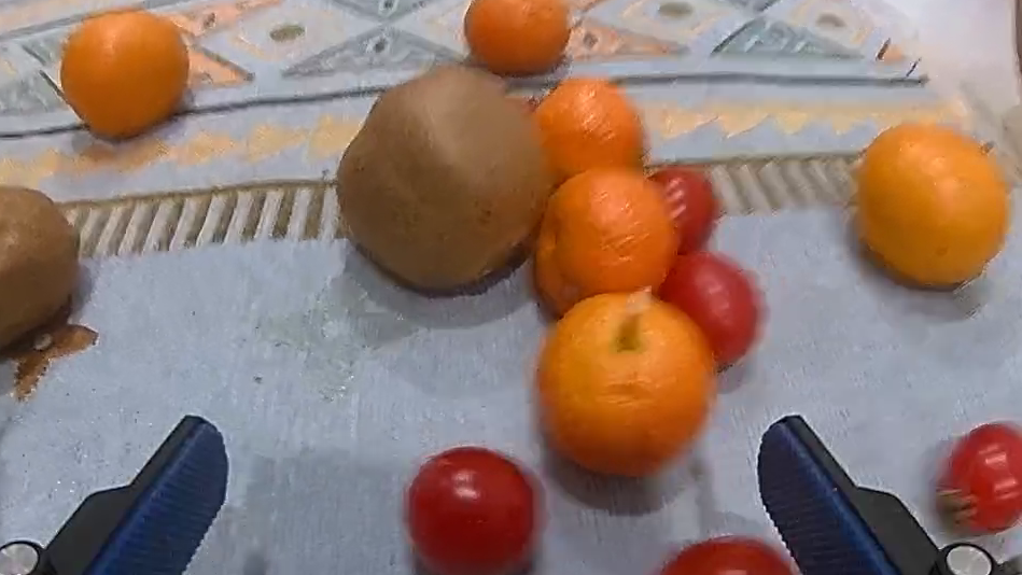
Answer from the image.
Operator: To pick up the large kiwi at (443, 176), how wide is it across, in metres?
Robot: About 0.055 m, judging by the image.
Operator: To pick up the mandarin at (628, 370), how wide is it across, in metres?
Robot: About 0.039 m, judging by the image.
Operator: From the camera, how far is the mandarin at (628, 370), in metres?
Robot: Estimated at 0.132 m.
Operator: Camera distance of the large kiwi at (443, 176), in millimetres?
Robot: Estimated at 168 mm.
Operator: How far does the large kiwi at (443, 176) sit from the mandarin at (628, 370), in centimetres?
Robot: Roughly 6.9 cm in a straight line.
